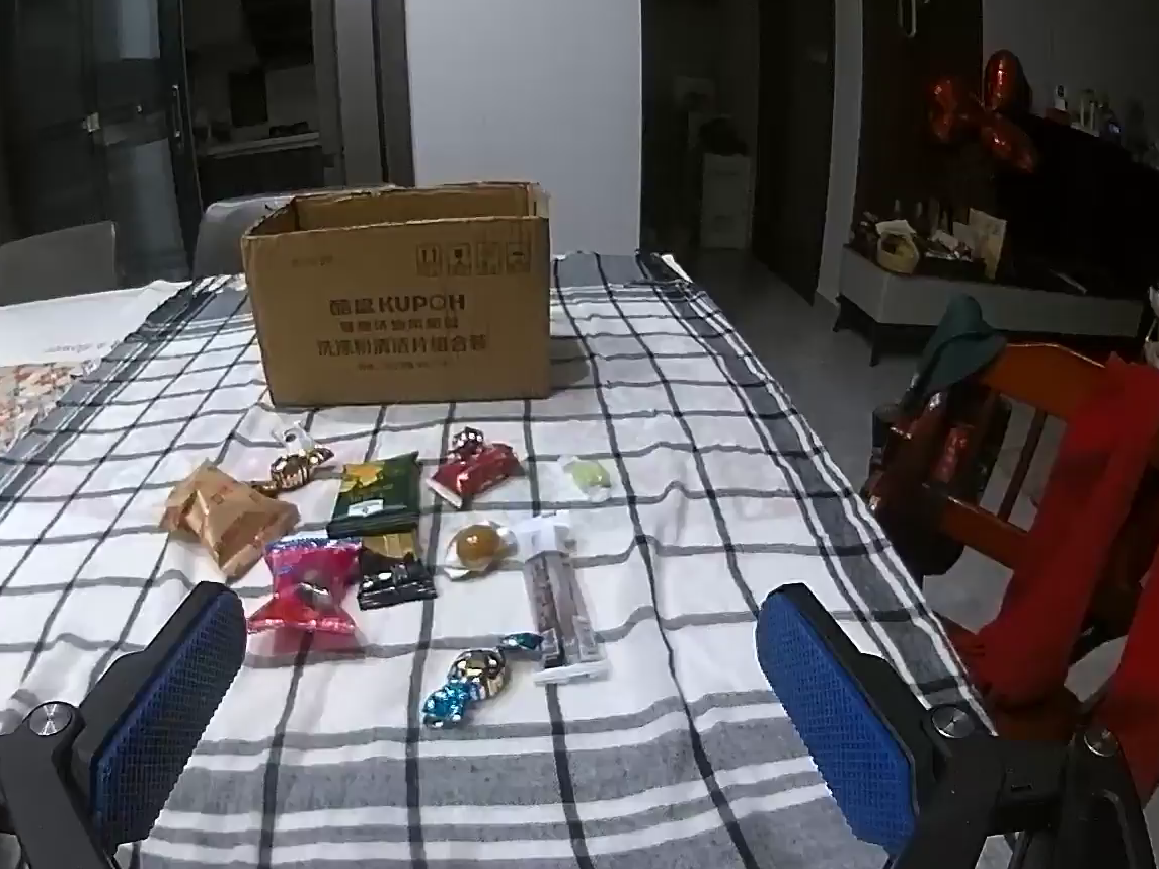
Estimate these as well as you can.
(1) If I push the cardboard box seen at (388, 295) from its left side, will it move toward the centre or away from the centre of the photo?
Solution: toward the centre
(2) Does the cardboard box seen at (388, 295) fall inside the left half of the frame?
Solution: yes
